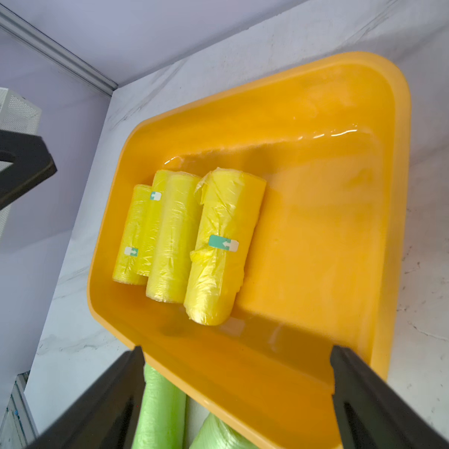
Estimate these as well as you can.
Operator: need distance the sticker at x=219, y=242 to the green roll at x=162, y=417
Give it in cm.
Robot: 17.3 cm
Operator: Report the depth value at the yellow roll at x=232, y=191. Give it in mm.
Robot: 243 mm
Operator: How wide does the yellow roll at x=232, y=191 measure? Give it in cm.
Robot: 5.1 cm
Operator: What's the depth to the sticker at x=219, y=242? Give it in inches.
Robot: 9.3 in
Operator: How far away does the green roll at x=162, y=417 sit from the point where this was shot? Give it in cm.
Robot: 25.0 cm
